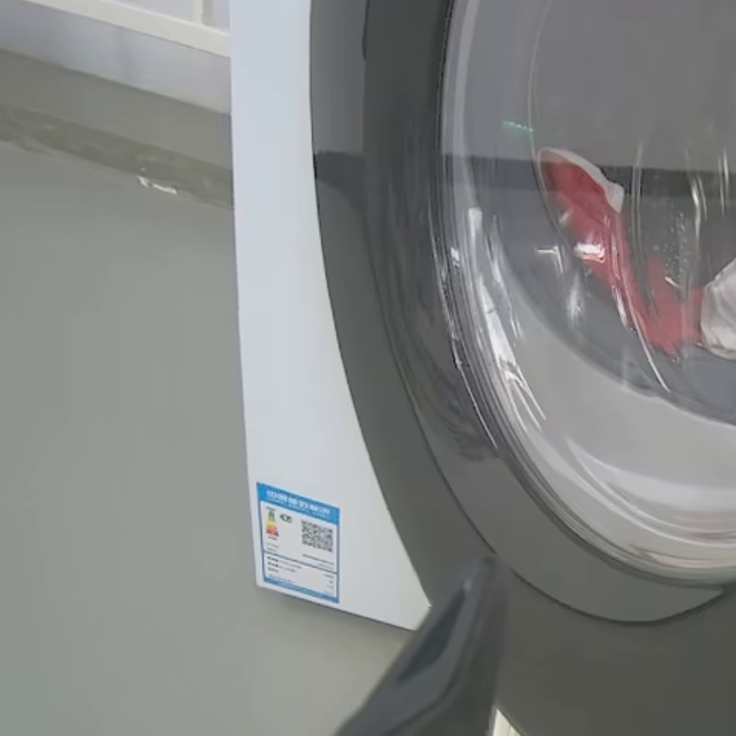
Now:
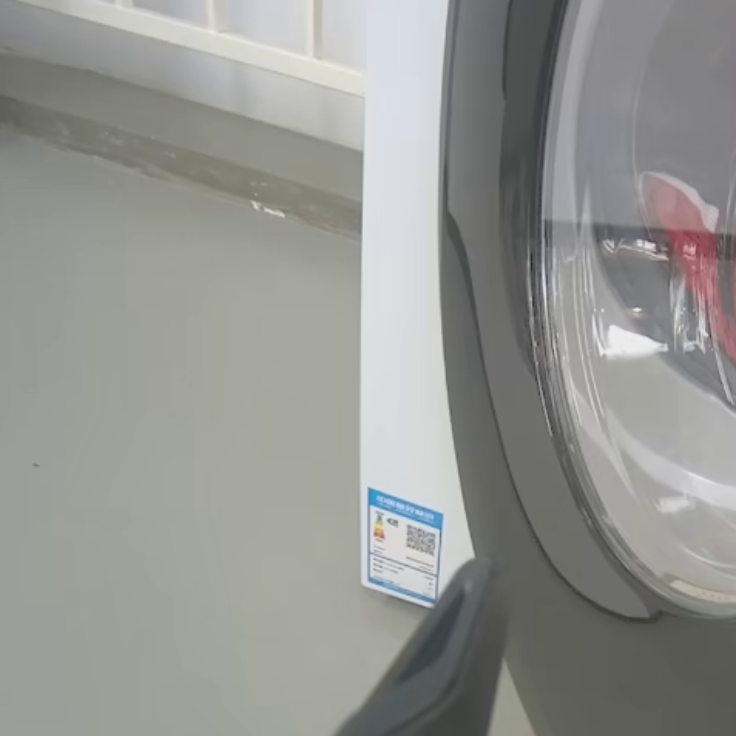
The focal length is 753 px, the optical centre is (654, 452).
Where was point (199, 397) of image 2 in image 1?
[78, 388]
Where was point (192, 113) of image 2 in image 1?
[71, 82]
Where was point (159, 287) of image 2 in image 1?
[34, 270]
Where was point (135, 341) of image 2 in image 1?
[5, 328]
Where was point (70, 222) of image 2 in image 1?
out of view
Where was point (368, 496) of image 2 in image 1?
[257, 491]
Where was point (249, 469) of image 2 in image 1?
[133, 465]
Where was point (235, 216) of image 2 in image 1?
[120, 193]
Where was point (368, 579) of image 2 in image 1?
[263, 579]
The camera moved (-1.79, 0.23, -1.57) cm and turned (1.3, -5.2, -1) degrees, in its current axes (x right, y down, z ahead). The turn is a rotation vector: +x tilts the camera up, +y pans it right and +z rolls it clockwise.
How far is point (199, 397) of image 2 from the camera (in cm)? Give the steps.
Same point in image 1: (78, 388)
Lens distortion: too large to triangulate
Depth by eye ~ 88.8 cm
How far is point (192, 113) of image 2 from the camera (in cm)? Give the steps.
Same point in image 1: (71, 82)
Lens distortion: too large to triangulate
Depth by eye ~ 137.8 cm
